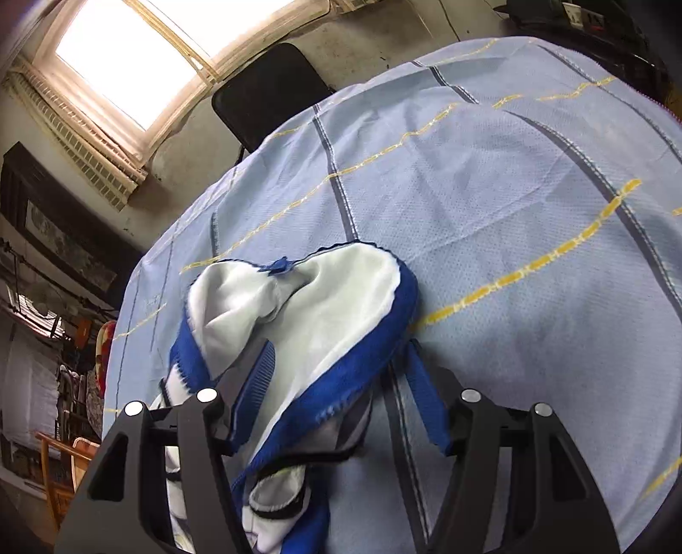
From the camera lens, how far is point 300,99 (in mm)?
852

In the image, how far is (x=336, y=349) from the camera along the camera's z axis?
10.6 centimetres

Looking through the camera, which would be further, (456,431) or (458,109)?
(458,109)

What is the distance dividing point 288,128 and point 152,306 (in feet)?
1.114

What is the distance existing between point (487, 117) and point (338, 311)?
19.0 cm

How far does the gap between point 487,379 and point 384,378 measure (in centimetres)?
5.0

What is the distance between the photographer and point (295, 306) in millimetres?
159

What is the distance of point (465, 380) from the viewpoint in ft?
0.341

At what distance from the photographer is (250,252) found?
243 mm

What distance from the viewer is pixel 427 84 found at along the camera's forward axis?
0.233 meters

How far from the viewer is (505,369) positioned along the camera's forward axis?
9.6 cm

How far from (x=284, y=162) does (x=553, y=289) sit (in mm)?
297

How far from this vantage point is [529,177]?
125mm

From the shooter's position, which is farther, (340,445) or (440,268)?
(440,268)

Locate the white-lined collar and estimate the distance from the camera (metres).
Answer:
(324,307), 0.153 metres

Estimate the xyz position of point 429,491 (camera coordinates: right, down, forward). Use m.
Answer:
(0.040, 0.097, 0.084)

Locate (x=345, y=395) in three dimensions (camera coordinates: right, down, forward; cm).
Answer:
(0.2, 4.7, 9.6)

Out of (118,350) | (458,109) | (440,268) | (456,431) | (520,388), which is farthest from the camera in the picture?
(118,350)
